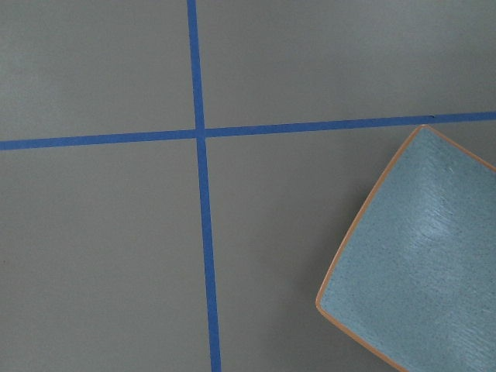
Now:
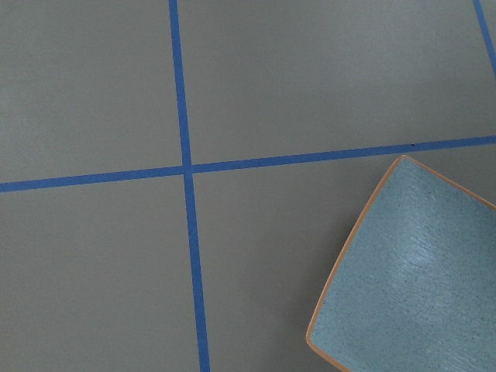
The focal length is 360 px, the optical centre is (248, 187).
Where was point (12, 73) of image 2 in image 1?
[23, 28]
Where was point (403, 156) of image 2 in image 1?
[423, 126]
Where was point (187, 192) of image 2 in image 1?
[199, 156]
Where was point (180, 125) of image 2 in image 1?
[194, 87]
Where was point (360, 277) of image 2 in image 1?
[372, 246]
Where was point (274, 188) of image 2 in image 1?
[288, 156]
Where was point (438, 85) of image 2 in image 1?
[462, 56]
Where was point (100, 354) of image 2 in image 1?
[110, 312]
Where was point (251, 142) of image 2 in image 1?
[266, 108]
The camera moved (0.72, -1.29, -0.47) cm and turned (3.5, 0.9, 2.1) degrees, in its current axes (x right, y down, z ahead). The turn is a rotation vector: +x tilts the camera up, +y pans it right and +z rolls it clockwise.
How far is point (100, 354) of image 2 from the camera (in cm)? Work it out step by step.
In image 1: (110, 312)
Lens distortion: small
Corrected for the turn = (110, 312) rotated by (-3.5, -0.9, -2.1) degrees = (105, 343)
Shift in y = 343 - 354 = -11 px
Pixels from centre = 343 - 187 = 156 px
Depth = (focal length * move down - pixels from centre * move ahead) / shift = (360 * (-1.29) - 156 * (-0.47)) / (-11) = (-464.4 - (-73.32)) / (-11) = -391.08 / (-11) = 35.6 cm
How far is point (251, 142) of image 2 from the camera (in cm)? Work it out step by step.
In image 1: (266, 108)
Lens distortion: small
Corrected for the turn = (266, 108) rotated by (-3.5, -0.9, -2.1) degrees = (258, 130)
Shift in y = 130 - 142 = -12 px
Pixels from centre = 130 - 187 = -57 px
Depth = (focal length * move down - pixels from centre * move ahead) / shift = (360 * (-1.29) - (-57) * (-0.47)) / (-12) = (-464.4 - 26.79) / (-12) = -491.19 / (-12) = 40.9 cm
